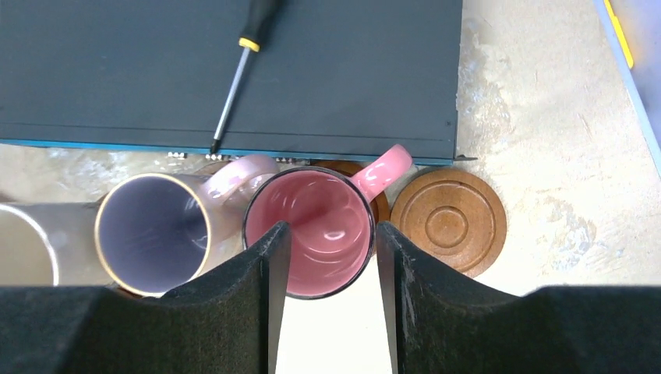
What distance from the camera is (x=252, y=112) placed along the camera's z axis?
30.4cm

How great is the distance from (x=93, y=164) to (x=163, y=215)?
150mm

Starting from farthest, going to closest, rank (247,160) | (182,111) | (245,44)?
(182,111), (245,44), (247,160)

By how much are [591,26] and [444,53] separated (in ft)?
0.508

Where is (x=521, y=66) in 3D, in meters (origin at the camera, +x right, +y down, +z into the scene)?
(0.177, -0.121, 0.322)

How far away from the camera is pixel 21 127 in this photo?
0.327 metres

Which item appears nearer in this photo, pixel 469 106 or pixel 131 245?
pixel 131 245

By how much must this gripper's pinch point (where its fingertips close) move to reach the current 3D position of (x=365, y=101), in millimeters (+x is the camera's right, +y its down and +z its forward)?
(26, -94, 145)

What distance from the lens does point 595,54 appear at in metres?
0.315

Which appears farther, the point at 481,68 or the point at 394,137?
the point at 481,68

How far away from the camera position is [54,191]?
37.4 centimetres

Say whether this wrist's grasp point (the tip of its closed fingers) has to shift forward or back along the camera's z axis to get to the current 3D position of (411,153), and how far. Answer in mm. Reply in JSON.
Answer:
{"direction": "forward", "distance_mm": 142}

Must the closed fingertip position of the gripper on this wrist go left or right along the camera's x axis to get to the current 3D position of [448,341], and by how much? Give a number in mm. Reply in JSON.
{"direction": "right", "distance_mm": 21}

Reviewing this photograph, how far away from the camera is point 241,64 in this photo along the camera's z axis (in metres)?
0.294

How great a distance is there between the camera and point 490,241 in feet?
1.048

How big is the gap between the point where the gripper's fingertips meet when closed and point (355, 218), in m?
0.174

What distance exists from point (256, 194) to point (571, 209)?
0.295 meters

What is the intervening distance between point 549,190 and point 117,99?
42.1 centimetres

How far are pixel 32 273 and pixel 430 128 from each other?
0.346 m

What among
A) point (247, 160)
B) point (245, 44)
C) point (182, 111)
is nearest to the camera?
point (247, 160)

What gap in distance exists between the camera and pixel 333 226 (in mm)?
326

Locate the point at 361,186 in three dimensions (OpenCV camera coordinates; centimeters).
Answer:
(1.6, -0.4, 22.1)

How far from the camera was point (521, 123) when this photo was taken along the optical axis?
0.323m

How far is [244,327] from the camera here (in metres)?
0.076

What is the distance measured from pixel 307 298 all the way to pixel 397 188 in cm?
15.9

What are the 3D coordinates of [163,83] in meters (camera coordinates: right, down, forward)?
(-0.161, -0.101, 0.311)
